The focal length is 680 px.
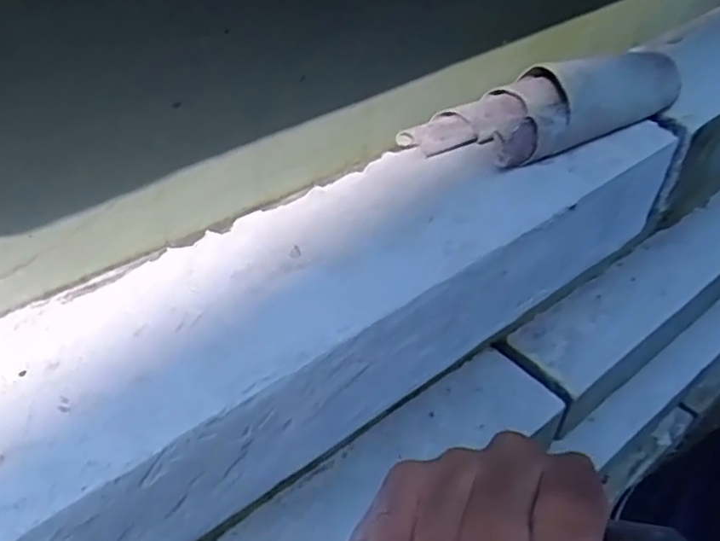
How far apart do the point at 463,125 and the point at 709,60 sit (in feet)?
0.764

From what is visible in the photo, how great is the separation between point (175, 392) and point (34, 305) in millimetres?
78

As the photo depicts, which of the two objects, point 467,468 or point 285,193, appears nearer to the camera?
point 467,468

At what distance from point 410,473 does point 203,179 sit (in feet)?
0.525

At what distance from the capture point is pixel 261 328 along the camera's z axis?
0.931ft

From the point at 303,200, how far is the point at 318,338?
0.094 m

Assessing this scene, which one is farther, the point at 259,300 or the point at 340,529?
the point at 340,529

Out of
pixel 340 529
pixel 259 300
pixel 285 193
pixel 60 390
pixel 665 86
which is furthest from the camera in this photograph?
pixel 340 529

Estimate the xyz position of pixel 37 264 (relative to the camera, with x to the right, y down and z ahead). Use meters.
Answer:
(-0.131, -0.002, 0.277)

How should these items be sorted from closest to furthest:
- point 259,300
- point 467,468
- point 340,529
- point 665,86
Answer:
point 467,468 → point 259,300 → point 665,86 → point 340,529

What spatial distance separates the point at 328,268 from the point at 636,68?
8.70 inches

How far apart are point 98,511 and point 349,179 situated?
201 mm

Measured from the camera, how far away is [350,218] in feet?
1.110

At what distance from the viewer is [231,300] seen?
295 millimetres

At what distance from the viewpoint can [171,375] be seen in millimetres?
265

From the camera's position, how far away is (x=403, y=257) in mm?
321

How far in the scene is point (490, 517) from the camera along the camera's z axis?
0.677 ft

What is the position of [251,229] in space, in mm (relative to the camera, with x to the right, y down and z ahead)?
(-52, -19, 328)

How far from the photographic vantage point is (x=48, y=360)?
267mm

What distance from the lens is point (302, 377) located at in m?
0.276

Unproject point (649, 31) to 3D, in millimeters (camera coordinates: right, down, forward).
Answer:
(201, -165, 472)

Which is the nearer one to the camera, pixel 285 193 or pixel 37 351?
pixel 37 351

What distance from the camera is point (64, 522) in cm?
22.8
